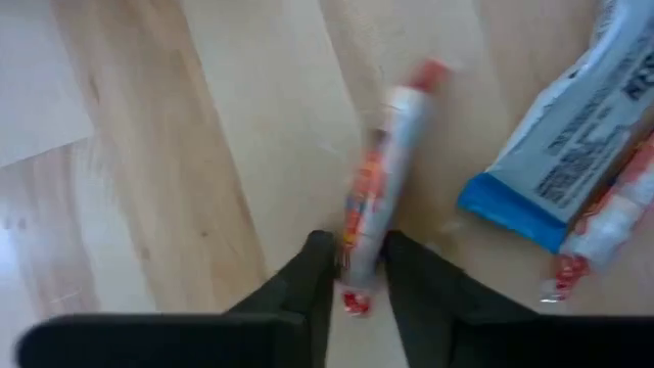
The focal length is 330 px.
the spot at pixel 147,295 depth (from camera) (centimeters) = 11.4
est. distance the slim pinkish-white candy stick at 380,174 to the blue-and-white packet at 572,144 (centimeters) = 5.5
depth diff the spot at pixel 9,266 - the blue-and-white packet at 572,144 (centimeters) = 2.4
the slim pinkish-white candy stick at 380,174 range from camera (centimeters) = 9.7
camera-to-spot at pixel 632,89 distance (centimeters) = 8.9
sensor-to-spot at pixel 502,116 distance (centimeters) = 10.3
